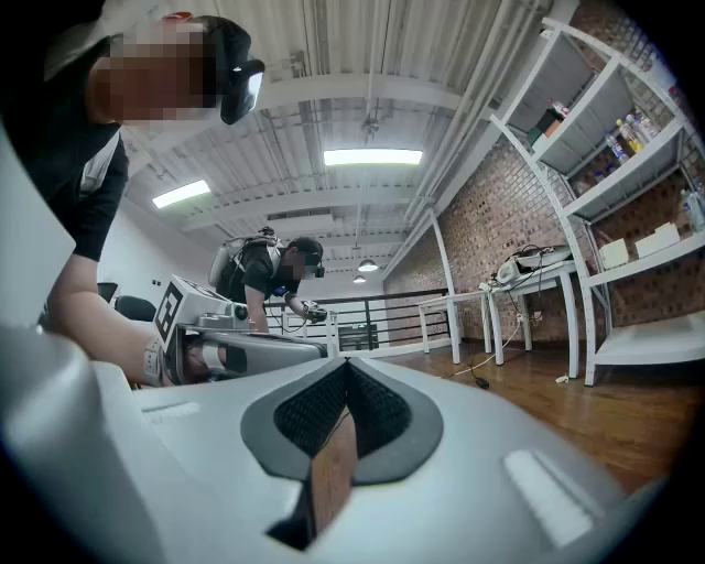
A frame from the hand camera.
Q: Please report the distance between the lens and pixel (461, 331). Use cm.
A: roughly 236.0 cm
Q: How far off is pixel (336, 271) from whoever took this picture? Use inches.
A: roughly 190.3 in
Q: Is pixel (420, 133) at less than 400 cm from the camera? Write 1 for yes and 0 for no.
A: 1
